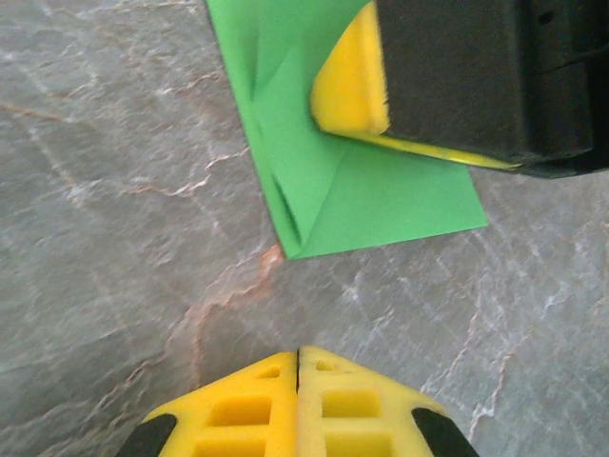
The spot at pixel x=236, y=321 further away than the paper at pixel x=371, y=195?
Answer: No.
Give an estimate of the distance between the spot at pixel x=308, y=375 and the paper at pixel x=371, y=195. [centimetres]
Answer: It comes to 7.2 centimetres.
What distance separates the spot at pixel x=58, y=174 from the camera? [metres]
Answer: Roughly 0.090 metres.
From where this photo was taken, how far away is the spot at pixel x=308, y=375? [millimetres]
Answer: 75 millimetres, roughly.
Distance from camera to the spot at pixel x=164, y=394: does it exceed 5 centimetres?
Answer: Yes.
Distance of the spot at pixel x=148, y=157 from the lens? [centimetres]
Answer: The spot at pixel x=148, y=157 sits about 10.1 centimetres away.
